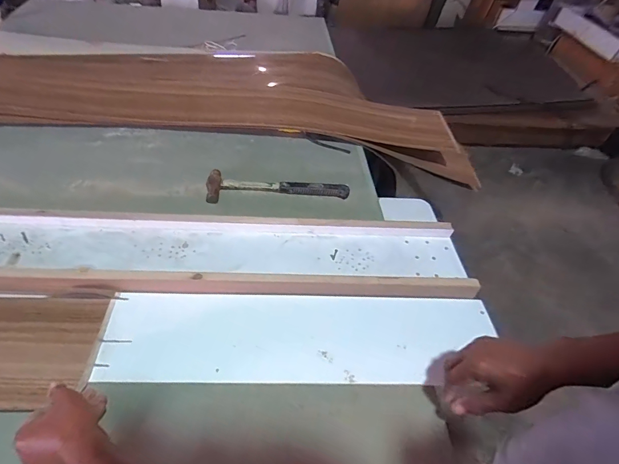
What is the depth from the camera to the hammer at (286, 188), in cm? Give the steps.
Opposite edges: (205, 186), (348, 186)
Actual size across the view ≈ 32.0 cm
Size in pixels = 348 − 205 = 143 px
Focal length ≈ 370 px
Depth = focal length × actual size ÷ size in pixels = 370 × 32.0 ÷ 143 = 82.8 cm
